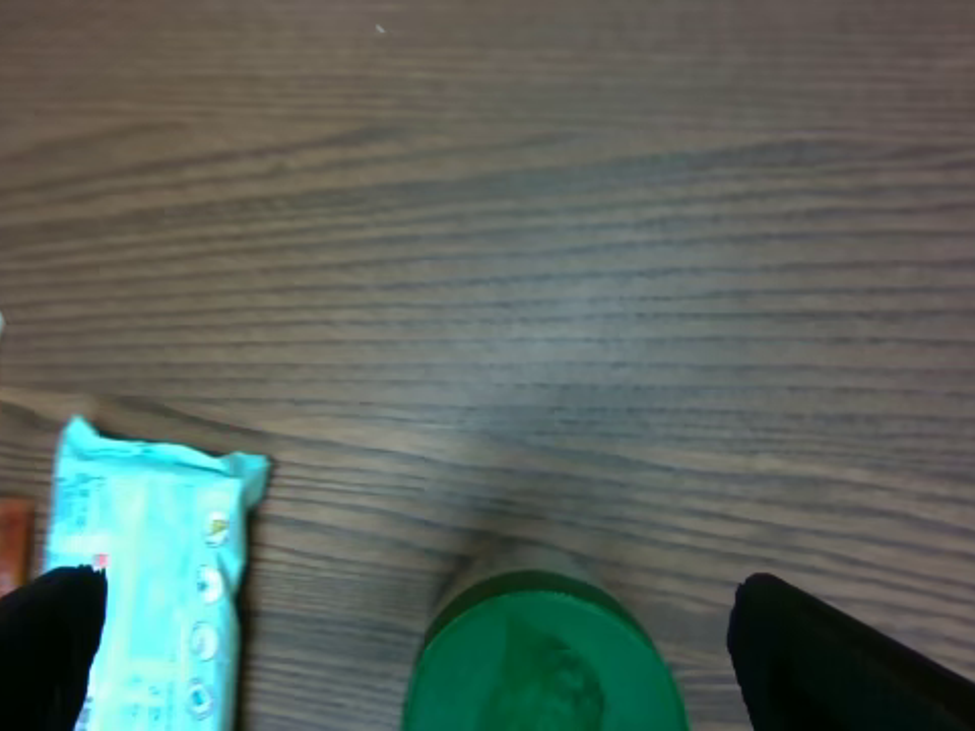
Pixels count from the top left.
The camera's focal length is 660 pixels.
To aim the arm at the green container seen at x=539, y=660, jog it 1.0 in right and 1.8 in down.
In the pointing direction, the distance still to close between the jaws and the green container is 1.2 in.
